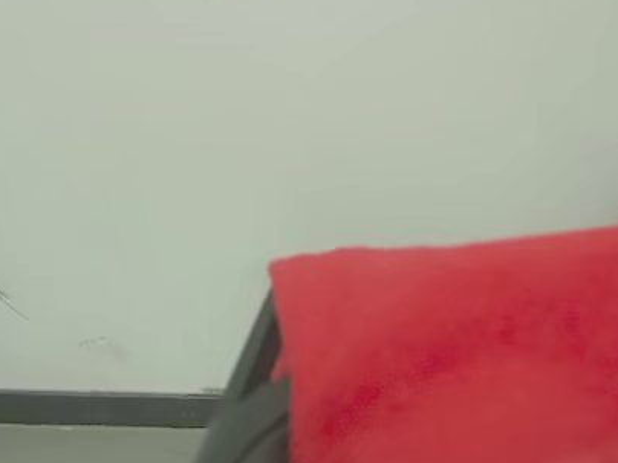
(1) How far do you reckon pixel x=42, y=109 is from pixel x=582, y=193 (mm)? A rough figure will do. Format: JSON
Solution: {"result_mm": 415}
(2) ok so pixel x=25, y=237 and pixel x=548, y=205, which one is further away from the camera in this shot
Format: JSON
Solution: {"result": "pixel x=25, y=237"}
(3) Which one is closer up, pixel x=582, y=193 or pixel x=184, y=286? Format: JSON
Solution: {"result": "pixel x=582, y=193"}
(4) Can you estimate how far pixel x=25, y=237 is from pixel x=257, y=182 (mm)? A rough figure will do. Format: JSON
Solution: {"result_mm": 226}
(5) Is pixel x=257, y=182 more than 1000 millimeters from where the picture was taken? Format: JSON
Solution: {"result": false}
